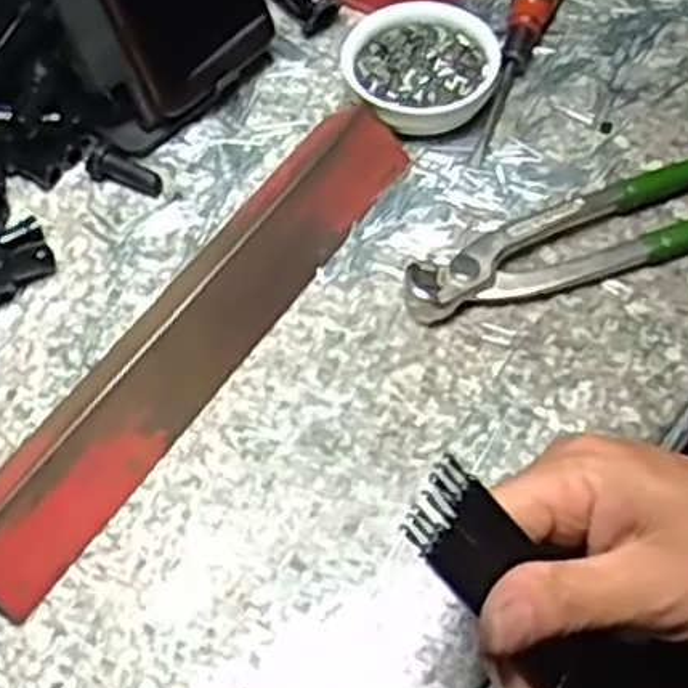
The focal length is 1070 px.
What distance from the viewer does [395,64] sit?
519 millimetres

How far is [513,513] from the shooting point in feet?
1.11

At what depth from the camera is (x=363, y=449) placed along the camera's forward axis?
42.8cm

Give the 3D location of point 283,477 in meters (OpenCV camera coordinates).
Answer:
(-0.024, 0.051, 0.422)

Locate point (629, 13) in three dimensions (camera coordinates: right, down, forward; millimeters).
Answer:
(148, -171, 549)

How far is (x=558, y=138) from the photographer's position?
1.665ft

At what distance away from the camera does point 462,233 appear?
478mm

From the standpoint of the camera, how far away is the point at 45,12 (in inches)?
17.69

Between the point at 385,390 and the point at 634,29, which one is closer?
the point at 385,390

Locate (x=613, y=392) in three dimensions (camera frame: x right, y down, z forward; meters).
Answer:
(0.107, 0.019, 0.438)

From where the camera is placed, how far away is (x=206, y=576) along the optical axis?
15.82 inches

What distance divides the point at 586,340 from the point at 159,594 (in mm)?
198

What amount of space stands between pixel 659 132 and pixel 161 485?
283mm

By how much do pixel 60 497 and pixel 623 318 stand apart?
238 millimetres

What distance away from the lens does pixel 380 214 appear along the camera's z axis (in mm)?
485

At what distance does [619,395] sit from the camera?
0.44 meters

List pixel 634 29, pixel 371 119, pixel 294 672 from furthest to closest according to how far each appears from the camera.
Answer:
1. pixel 634 29
2. pixel 371 119
3. pixel 294 672

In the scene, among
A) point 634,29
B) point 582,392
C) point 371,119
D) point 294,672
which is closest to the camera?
point 294,672

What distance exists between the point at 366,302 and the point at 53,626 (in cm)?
17.9

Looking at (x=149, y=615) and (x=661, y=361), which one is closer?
(x=149, y=615)

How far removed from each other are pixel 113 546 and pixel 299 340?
0.11 m

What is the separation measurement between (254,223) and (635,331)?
0.17 metres

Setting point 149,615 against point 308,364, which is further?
point 308,364
